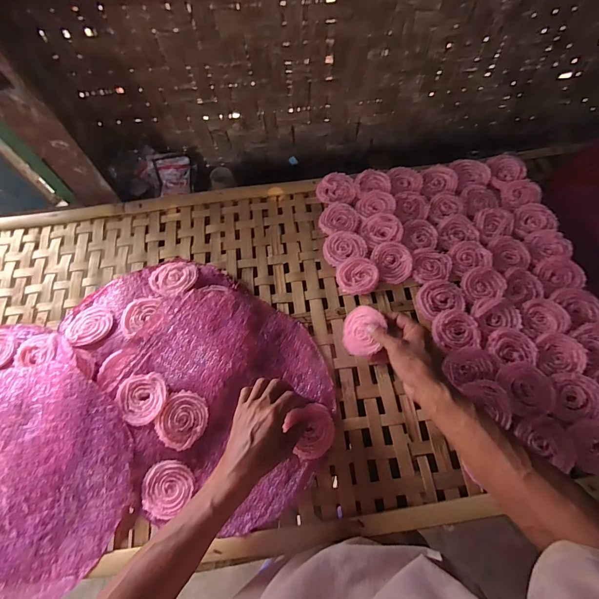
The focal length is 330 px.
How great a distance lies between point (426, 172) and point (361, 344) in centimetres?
38.8

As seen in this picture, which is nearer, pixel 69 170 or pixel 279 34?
pixel 279 34

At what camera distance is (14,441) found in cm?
46.0

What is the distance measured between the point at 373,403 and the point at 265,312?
223mm

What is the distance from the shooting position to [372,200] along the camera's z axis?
2.096ft

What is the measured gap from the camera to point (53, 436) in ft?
1.516

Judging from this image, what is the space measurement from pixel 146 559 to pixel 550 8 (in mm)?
989

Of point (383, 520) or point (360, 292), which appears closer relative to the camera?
point (383, 520)

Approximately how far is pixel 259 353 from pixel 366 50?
1.904 feet

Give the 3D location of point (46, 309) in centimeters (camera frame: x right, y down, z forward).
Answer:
(-44.2, 1.7, 58.1)

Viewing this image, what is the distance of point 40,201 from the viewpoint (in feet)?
2.482

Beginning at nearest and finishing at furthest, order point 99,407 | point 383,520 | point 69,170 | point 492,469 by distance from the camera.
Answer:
1. point 492,469
2. point 383,520
3. point 99,407
4. point 69,170

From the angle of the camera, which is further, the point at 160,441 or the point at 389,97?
the point at 389,97

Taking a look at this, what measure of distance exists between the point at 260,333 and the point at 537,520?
15.84 inches

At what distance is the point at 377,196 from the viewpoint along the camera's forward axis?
63.9cm

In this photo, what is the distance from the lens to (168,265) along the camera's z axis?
1.958 ft

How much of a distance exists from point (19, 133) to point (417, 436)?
0.844 metres

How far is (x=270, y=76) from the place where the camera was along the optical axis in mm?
640

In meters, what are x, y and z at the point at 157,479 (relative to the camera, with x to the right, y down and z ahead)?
(-0.198, 0.252, 0.464)

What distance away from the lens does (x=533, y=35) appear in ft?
1.984

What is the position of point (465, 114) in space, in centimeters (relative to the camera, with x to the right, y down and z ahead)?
(37.7, -42.1, 75.6)

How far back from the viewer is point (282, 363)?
52.8cm

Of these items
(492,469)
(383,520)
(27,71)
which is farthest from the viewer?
(27,71)
